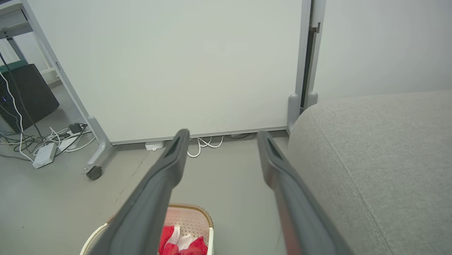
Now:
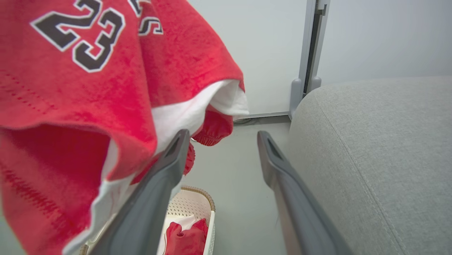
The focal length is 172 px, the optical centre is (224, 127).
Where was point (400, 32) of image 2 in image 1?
[394, 47]
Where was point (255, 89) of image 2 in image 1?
[252, 104]
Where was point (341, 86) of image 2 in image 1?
[338, 103]
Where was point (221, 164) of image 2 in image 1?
[218, 181]
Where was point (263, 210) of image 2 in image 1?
[262, 230]
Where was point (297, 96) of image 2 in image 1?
[294, 111]
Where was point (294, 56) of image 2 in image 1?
[290, 72]
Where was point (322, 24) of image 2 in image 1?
[317, 42]
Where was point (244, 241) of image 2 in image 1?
out of view
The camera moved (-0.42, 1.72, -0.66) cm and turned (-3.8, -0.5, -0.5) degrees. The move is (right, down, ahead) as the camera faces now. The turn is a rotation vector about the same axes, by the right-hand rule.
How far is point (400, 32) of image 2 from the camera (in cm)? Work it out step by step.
Match in image 1: (394, 47)
Lens distortion: too large to triangulate
Depth: about 58.2 cm
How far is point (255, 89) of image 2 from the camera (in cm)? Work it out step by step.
Match in image 1: (252, 104)
Lens distortion: small
Corrected for the turn = (252, 104) rotated by (3.8, 0.5, 0.5) degrees = (254, 92)
Parallax in y = 92 - 89 = 3 px, too small to triangulate
Depth: about 76.5 cm
